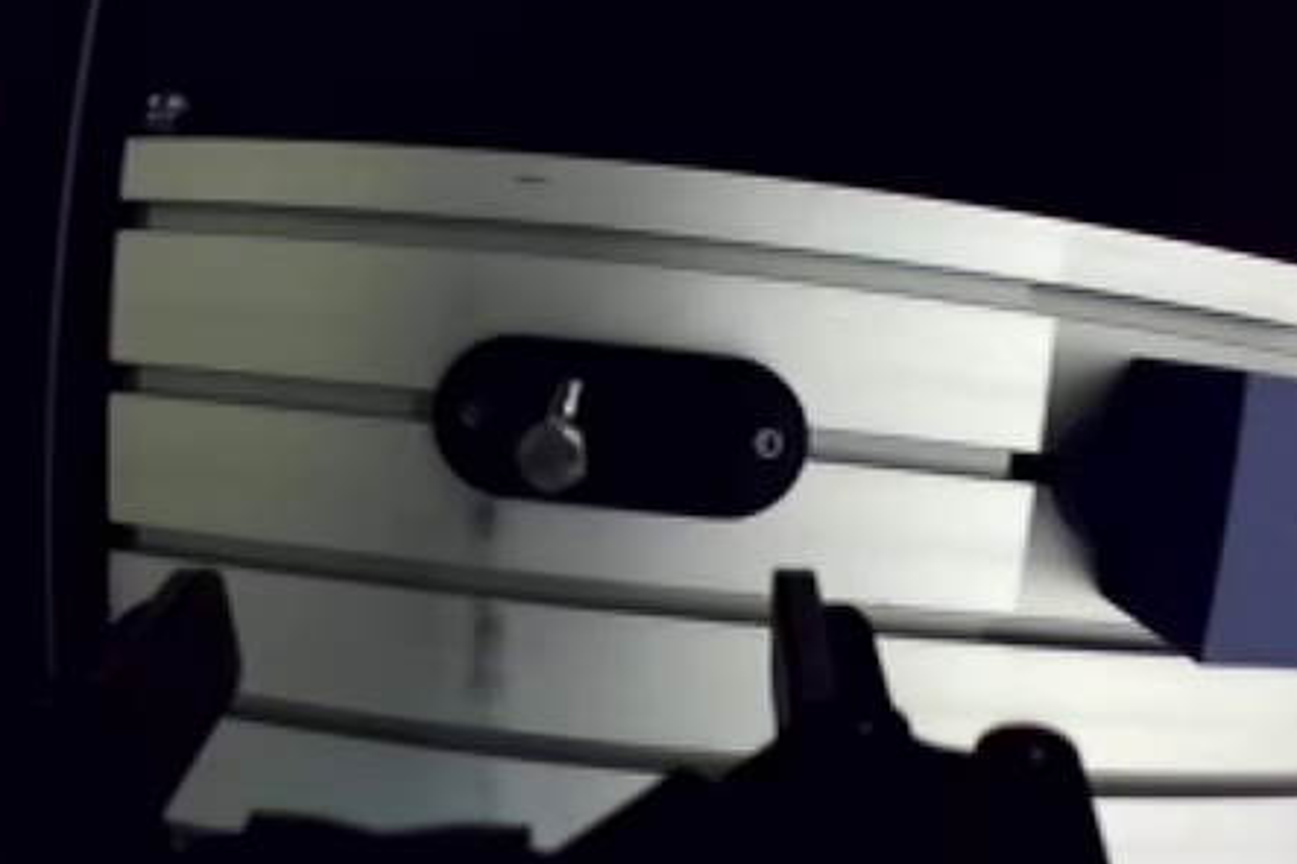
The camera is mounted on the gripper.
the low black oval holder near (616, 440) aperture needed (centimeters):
4.5
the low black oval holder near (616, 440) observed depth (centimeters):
30.5
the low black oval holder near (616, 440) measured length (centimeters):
10.4
